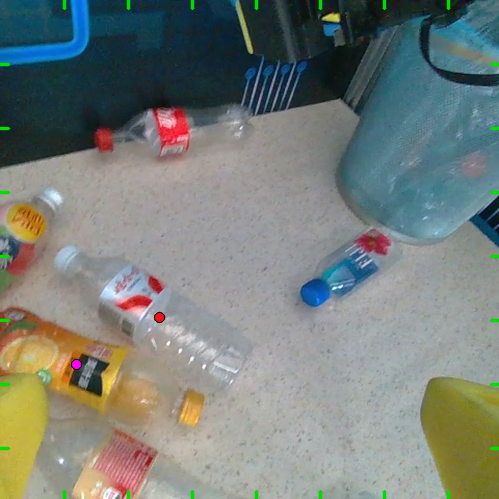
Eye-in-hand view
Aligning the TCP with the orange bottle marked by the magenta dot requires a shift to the left.
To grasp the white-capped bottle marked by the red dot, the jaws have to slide left.
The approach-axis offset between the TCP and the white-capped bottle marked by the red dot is 25 centimeters.
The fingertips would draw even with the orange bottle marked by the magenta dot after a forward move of 20 centimeters.
